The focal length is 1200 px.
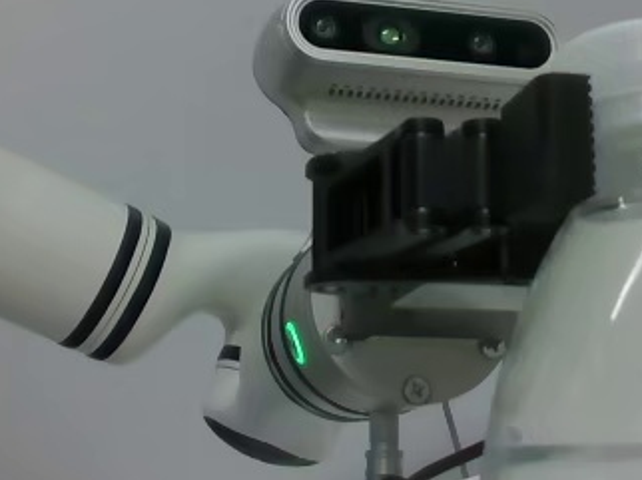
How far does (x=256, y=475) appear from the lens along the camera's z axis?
0.81 meters

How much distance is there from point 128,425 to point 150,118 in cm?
19.7

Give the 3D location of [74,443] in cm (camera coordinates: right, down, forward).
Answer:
(-15.5, 12.8, 78.4)

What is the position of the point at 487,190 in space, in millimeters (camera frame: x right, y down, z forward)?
(32, -10, 230)

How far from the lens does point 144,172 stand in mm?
770

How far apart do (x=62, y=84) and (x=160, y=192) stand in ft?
0.29

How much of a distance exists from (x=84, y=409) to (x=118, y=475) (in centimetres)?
4.9

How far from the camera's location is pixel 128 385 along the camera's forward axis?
0.78 m

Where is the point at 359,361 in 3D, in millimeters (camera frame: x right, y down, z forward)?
(11, 35, 347)

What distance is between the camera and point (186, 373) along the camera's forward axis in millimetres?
788

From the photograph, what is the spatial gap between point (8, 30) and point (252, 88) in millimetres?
152

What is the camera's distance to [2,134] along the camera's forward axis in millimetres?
756

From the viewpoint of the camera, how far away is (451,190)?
22.9cm

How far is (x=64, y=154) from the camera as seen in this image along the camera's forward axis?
2.501ft

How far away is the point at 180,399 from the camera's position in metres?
0.79

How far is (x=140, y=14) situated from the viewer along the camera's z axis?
75.8cm

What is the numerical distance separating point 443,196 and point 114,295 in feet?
0.74

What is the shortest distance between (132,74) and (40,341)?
0.18 metres
